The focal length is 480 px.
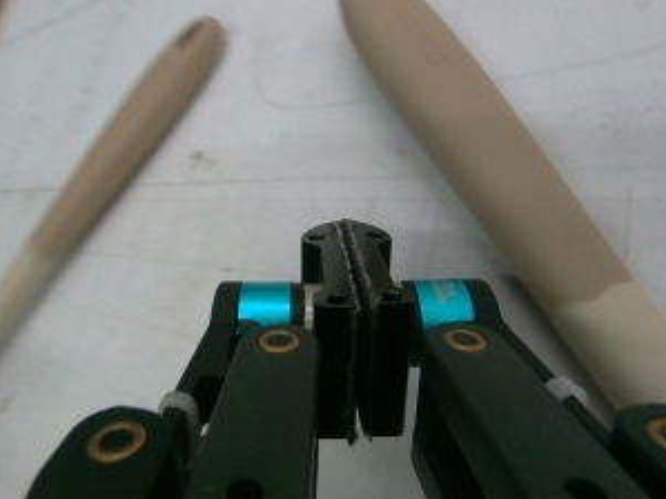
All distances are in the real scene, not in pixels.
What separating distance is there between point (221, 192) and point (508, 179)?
3.88 inches

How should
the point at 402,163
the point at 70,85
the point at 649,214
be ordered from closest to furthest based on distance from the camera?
the point at 649,214
the point at 402,163
the point at 70,85

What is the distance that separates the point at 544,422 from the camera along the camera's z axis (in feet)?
0.184

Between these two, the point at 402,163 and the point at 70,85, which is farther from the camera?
the point at 70,85

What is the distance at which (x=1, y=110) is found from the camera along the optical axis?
30.9cm

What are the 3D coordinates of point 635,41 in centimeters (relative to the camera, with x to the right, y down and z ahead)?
(6.6, -4.6, 11.1)

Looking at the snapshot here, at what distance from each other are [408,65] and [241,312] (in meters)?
0.074

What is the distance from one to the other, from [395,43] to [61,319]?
0.168m

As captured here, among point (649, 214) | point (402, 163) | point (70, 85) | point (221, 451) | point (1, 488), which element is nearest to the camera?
point (221, 451)

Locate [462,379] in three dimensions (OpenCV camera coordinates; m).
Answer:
(0.016, 0.016, 0.062)

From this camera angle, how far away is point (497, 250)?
0.112 m

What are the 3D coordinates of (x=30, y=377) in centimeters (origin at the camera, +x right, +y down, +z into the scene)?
(-12.7, 5.4, 19.2)

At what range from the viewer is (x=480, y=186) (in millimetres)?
106

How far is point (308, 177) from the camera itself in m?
0.148

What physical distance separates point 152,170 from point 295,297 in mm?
134

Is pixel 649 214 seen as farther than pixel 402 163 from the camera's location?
No

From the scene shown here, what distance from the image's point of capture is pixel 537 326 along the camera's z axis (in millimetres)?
103

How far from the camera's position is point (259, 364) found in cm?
6.3

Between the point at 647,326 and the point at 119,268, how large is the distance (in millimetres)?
168

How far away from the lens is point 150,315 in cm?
16.6

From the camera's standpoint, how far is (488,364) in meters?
0.065

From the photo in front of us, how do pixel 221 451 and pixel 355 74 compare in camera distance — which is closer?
pixel 221 451

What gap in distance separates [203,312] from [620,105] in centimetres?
12.3
